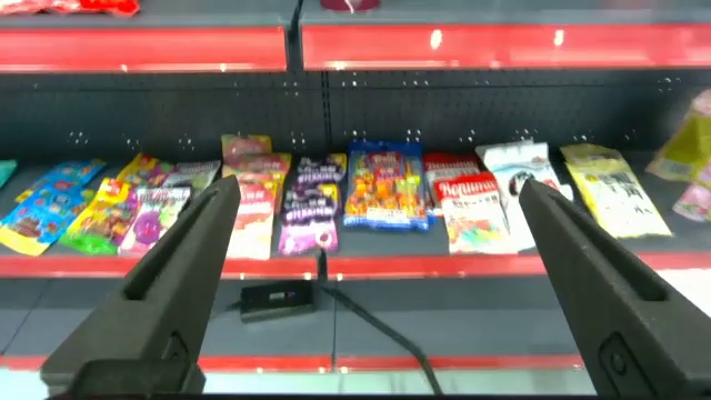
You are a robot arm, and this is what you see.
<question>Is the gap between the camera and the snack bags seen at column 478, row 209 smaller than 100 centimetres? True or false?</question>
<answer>True.</answer>
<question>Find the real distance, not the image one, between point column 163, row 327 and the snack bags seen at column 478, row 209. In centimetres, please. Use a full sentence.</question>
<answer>A straight line from point column 163, row 327 to the snack bags seen at column 478, row 209 would be 67.6 centimetres long.</answer>
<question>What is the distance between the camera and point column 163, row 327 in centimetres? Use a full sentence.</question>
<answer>Point column 163, row 327 is at a depth of 7.4 centimetres.</answer>
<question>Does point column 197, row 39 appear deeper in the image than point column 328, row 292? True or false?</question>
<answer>False.</answer>
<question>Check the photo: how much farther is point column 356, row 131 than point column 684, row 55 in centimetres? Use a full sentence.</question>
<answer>The range offset of point column 356, row 131 beyond point column 684, row 55 is 43.6 centimetres.</answer>
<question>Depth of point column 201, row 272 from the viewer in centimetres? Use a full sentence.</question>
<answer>The depth at point column 201, row 272 is 9.4 centimetres.</answer>
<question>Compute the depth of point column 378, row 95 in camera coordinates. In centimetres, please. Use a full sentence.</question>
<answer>From the viewpoint of this photo, point column 378, row 95 is 73.8 centimetres away.</answer>
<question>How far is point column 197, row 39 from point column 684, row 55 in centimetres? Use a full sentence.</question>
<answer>The actual distance between point column 197, row 39 and point column 684, row 55 is close to 49.2 centimetres.</answer>
